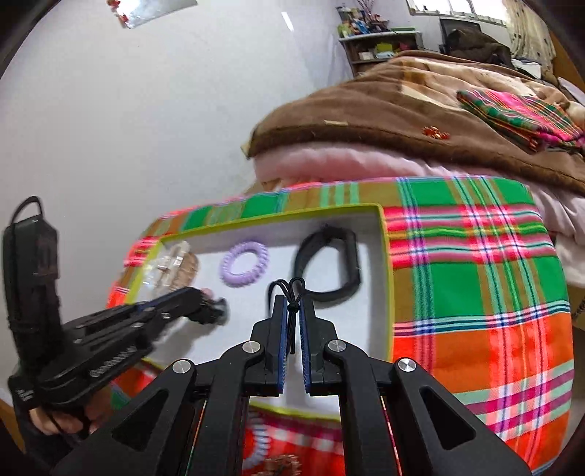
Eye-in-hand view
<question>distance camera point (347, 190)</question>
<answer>In this image, the depth of point (347, 190) is roughly 23.4 centimetres.</answer>
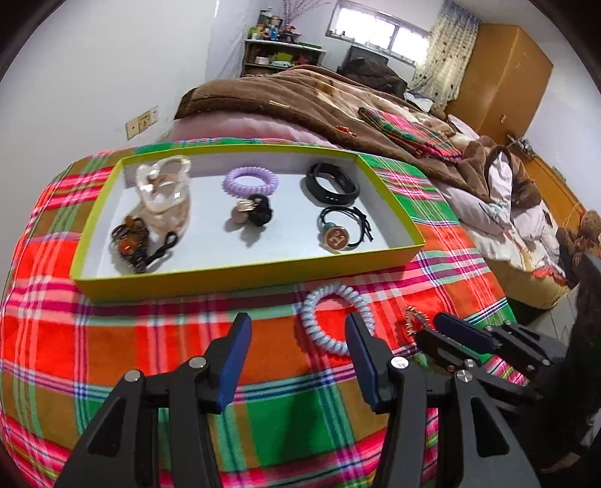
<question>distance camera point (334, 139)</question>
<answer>In this image, the depth of point (334, 139) is roughly 42.8 centimetres.</answer>
